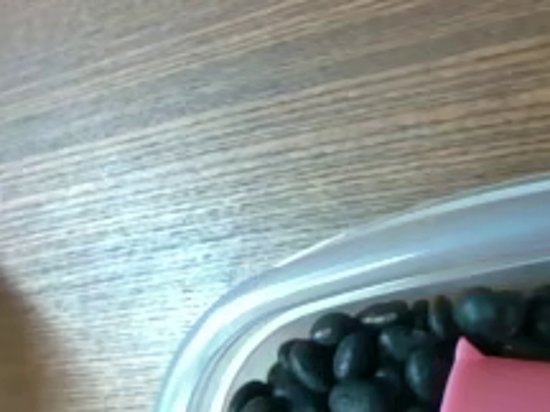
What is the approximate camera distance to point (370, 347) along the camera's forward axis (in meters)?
0.16

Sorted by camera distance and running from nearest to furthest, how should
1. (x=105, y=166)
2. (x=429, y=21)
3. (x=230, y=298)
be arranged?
(x=230, y=298) → (x=429, y=21) → (x=105, y=166)

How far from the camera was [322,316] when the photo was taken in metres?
0.16

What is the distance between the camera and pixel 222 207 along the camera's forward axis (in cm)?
24.9

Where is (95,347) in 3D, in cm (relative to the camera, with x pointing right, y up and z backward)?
(-5.6, -4.6, -27.3)

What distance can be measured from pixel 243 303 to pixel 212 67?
114 millimetres

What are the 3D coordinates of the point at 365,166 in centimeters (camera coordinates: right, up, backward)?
(2.5, 1.0, -22.4)

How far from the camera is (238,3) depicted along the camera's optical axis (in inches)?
9.83

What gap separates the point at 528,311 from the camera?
0.501ft

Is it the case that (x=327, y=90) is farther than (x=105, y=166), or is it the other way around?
(x=105, y=166)

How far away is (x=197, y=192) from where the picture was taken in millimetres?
254

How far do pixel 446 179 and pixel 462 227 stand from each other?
0.08 m

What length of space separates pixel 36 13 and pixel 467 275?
0.20 meters

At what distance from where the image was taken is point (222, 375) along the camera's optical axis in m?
0.16

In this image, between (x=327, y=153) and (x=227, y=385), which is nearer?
(x=227, y=385)

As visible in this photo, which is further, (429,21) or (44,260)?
(44,260)

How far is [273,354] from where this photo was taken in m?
0.16

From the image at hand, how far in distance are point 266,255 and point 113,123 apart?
69 mm

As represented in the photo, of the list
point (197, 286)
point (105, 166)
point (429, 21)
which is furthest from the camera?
point (105, 166)

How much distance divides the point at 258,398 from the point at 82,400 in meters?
0.13

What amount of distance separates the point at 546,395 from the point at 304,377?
0.05 meters

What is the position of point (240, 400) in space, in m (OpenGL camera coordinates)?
(-0.006, -0.038, -0.161)

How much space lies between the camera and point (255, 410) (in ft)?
0.53
